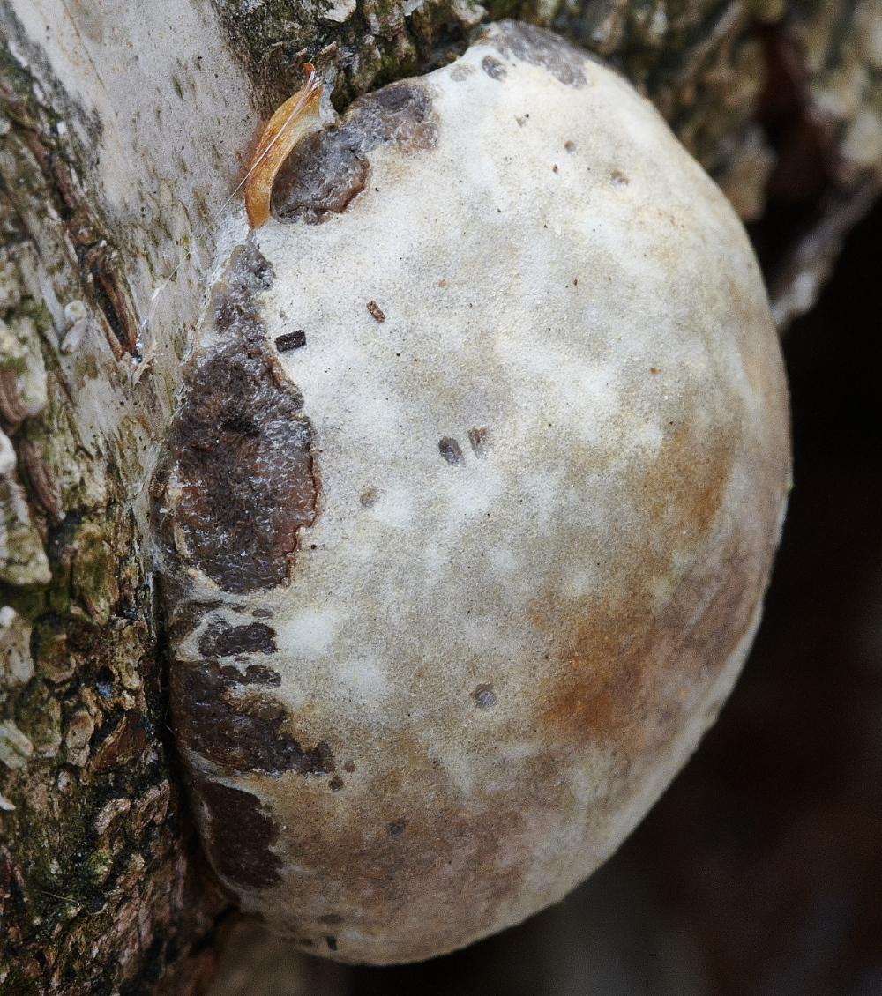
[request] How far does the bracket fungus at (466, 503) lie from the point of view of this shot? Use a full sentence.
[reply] From where the picture was taken, the bracket fungus at (466, 503) is about 9.4 cm away.
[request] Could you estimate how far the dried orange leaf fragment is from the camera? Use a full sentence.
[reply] The distance from the camera to the dried orange leaf fragment is 9.6 cm.
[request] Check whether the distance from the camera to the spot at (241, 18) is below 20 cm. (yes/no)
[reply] Yes
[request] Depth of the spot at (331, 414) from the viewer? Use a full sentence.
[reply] From where the picture was taken, the spot at (331, 414) is about 9.3 cm away.
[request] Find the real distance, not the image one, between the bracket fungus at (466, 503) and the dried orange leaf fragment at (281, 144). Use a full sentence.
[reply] Between the bracket fungus at (466, 503) and the dried orange leaf fragment at (281, 144), the distance is 2.7 cm.
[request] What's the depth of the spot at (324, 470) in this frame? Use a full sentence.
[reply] The photo places the spot at (324, 470) at a depth of 9.3 cm.
